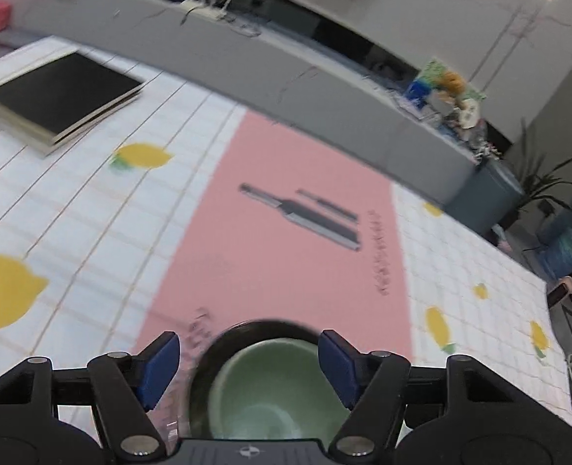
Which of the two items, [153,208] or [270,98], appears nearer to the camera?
[153,208]

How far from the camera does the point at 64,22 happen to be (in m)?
1.247

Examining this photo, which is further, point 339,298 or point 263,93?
point 263,93

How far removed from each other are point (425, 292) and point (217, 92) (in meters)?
1.335

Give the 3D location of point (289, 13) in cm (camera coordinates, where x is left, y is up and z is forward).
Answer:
(-4.3, 103.0, 150.8)

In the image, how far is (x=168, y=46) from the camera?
136.6cm

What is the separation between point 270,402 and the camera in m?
0.209

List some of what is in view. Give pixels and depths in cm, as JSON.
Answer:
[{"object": "pink mat", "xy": [277, 262], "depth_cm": 38.9}]

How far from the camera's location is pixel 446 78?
1555mm

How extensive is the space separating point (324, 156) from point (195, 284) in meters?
0.365

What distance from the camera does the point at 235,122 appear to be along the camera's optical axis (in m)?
0.555

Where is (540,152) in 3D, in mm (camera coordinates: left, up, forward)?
(-1483, 473, 1714)

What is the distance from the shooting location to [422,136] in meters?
1.581

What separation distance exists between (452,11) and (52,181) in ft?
5.846

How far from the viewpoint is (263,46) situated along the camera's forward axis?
137.2 centimetres

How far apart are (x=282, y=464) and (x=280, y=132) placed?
1.909 feet

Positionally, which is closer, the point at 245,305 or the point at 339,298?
the point at 245,305

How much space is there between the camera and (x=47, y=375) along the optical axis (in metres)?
0.073
